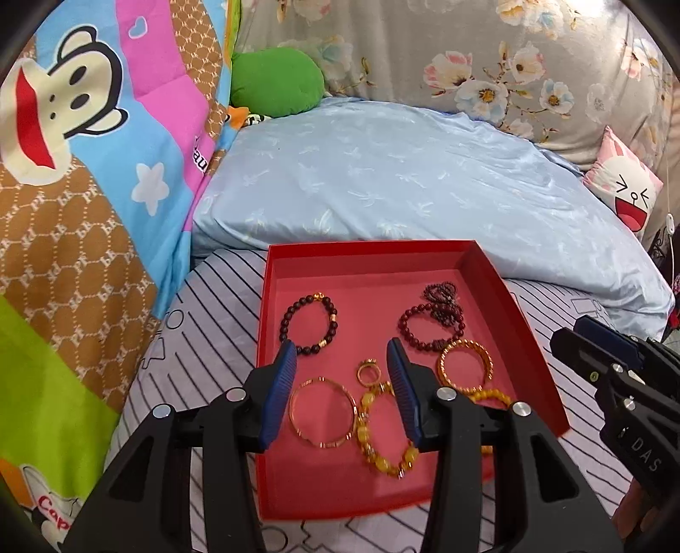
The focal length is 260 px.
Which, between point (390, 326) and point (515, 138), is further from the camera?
point (515, 138)

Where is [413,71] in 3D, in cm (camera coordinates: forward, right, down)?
(70.4, 26.7, -73.9)

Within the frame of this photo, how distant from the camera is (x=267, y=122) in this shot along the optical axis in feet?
2.071

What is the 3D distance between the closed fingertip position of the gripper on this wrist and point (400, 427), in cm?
11.6

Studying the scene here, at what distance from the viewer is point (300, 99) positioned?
0.693 meters

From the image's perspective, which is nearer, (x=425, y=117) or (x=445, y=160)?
(x=445, y=160)

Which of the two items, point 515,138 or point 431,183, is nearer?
point 431,183

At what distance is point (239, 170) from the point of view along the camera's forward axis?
397 millimetres

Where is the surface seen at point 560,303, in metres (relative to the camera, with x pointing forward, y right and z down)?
(0.281, 0.324, 0.039)

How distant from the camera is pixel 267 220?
12.23 inches

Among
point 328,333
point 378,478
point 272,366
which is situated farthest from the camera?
point 328,333

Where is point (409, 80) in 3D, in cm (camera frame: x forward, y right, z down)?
(73.7, 25.3, -71.8)

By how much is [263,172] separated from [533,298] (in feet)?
1.481

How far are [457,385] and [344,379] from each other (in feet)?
0.349

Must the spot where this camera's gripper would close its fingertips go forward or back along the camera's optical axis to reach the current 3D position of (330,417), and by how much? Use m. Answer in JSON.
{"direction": "forward", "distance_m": 0.061}

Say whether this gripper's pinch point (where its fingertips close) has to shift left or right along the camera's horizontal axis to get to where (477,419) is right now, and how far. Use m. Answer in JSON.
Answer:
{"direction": "right", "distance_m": 0.041}

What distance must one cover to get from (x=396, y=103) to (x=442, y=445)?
1.051m

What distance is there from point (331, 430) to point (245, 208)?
0.925 feet

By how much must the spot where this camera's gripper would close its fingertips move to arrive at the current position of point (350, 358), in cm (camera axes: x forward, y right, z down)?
(10.0, 1.0, 4.0)

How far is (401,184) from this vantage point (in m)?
0.393

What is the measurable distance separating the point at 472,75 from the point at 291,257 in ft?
3.196

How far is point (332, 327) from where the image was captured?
246 mm

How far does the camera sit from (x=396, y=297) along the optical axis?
28.0 centimetres

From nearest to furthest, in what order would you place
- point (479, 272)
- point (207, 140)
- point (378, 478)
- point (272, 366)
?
point (272, 366), point (378, 478), point (479, 272), point (207, 140)

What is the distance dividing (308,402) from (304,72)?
0.931 meters

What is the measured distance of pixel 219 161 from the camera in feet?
1.374

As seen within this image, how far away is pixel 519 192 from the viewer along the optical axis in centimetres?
44.1
